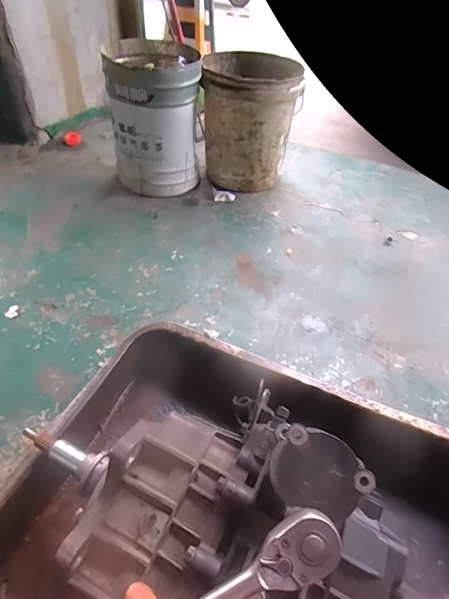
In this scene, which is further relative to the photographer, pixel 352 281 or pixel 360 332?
pixel 352 281

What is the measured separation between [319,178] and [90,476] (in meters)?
1.085

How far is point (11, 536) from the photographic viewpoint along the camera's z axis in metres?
0.481

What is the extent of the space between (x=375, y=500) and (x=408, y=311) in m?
0.540

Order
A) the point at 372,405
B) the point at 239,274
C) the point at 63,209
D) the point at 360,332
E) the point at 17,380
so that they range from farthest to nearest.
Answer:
the point at 63,209, the point at 239,274, the point at 360,332, the point at 17,380, the point at 372,405

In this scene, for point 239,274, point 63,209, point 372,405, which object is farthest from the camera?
point 63,209

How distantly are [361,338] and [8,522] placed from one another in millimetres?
669

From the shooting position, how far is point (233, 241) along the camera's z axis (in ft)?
3.129

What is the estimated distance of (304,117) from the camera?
1.843 meters

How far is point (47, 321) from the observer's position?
749mm

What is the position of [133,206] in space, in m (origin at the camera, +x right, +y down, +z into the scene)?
(-0.255, -0.261, 1.032)

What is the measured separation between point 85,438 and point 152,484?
227 millimetres

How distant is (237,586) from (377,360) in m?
0.560

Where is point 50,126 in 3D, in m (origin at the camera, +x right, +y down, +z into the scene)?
(-0.587, -0.582, 1.240)

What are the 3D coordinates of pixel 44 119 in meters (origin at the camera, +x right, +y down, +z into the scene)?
(-0.592, -0.592, 1.213)

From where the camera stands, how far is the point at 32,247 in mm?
893

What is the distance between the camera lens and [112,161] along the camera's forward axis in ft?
3.953

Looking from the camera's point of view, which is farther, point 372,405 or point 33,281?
point 33,281

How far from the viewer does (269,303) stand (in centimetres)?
81.7

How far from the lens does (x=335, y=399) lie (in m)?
0.556

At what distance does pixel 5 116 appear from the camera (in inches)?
48.03

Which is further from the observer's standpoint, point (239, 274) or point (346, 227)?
point (346, 227)

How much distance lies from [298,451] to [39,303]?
654 millimetres
